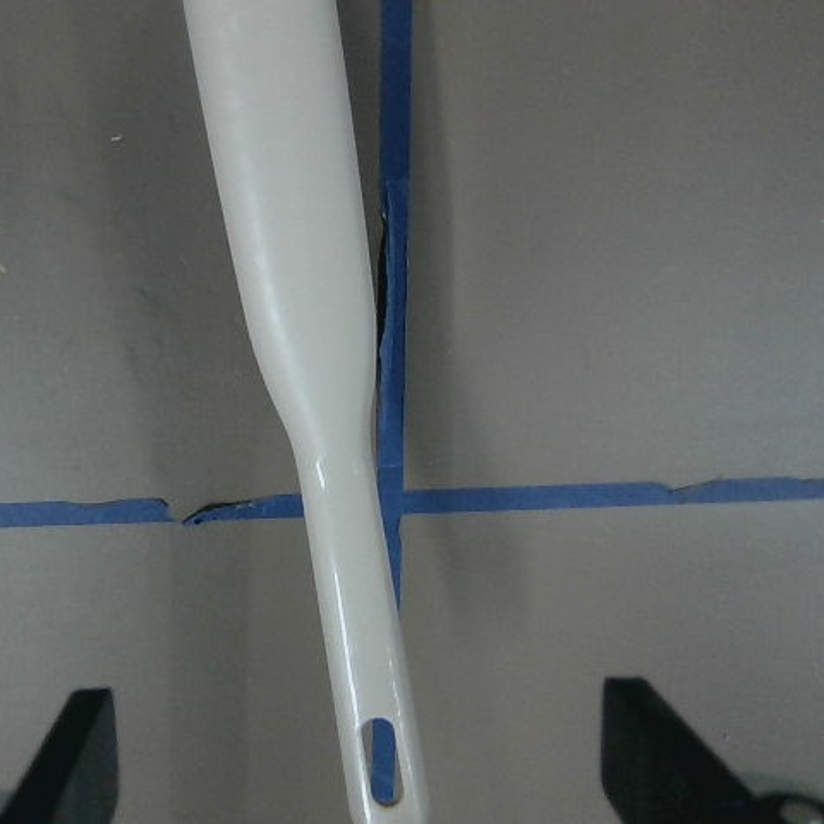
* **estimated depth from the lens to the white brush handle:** 20.6 cm.
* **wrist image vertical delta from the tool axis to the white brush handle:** Up 14.6 cm.
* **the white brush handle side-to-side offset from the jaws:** Left 1.9 cm.
